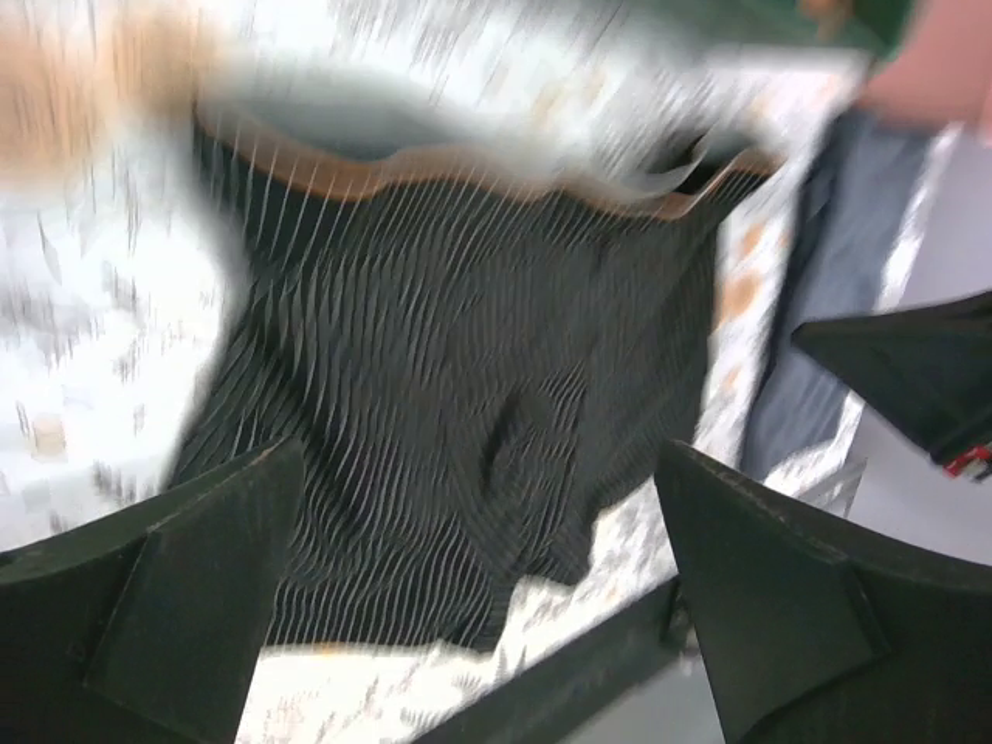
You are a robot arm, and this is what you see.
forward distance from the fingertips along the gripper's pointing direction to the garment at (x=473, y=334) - 10 cm
